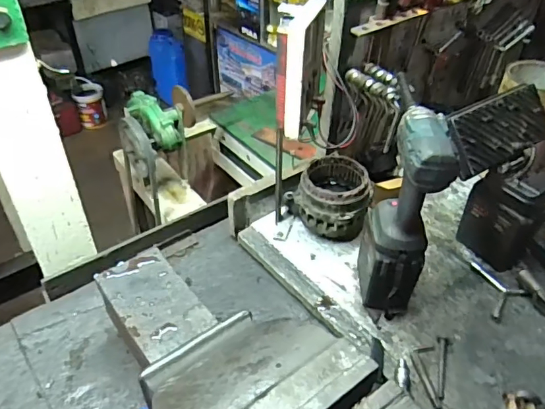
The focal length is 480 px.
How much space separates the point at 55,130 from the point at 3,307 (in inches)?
19.77

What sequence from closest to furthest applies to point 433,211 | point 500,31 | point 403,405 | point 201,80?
point 403,405, point 433,211, point 500,31, point 201,80

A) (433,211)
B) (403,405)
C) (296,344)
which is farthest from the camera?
(433,211)

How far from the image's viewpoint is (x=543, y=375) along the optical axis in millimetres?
728

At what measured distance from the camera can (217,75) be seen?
2.04 metres

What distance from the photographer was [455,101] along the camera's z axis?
1.18 meters

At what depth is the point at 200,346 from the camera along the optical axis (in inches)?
22.27

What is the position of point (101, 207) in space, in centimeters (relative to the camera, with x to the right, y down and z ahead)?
(-95.3, 1.7, 268.4)

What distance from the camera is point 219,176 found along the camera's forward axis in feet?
6.11

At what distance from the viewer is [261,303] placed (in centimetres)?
86.3

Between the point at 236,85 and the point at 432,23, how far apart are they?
3.621ft

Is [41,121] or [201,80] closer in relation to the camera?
[41,121]

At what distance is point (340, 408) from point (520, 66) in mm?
881

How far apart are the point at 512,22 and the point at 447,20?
0.21m

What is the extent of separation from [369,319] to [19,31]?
693 millimetres

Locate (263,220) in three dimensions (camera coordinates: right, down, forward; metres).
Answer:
(-0.019, 0.033, 0.975)

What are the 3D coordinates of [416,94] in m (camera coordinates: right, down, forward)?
(0.327, -0.249, 1.090)

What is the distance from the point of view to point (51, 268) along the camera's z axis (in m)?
0.97

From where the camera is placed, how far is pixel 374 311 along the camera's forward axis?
0.81m

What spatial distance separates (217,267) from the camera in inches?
36.70

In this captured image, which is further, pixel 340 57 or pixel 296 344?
pixel 340 57

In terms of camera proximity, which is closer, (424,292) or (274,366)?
(274,366)

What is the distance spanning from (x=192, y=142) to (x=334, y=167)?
106.9 centimetres
